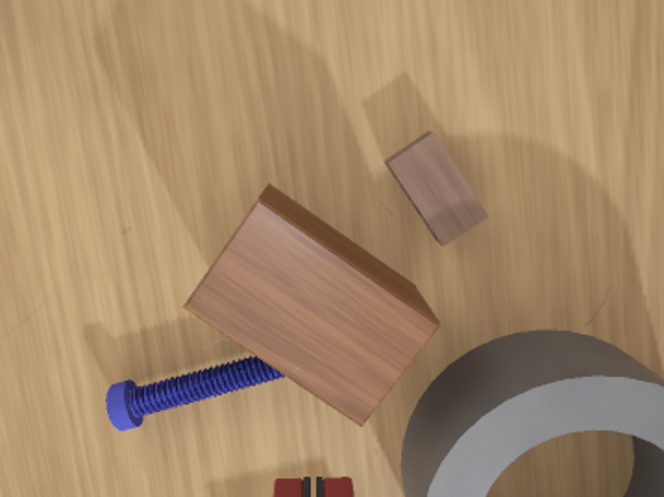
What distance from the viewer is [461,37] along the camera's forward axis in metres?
0.24

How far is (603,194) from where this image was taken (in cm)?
25.1

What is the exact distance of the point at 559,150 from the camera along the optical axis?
9.72 inches

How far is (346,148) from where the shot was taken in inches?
9.61

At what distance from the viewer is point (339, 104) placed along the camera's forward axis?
0.790 ft

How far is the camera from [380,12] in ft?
0.77

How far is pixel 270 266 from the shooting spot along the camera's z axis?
0.20m

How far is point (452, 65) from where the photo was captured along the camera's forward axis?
24.0 centimetres

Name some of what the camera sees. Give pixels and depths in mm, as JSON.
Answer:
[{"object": "bolt", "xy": [182, 390], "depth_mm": 245}, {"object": "block", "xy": [315, 305], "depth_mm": 200}]
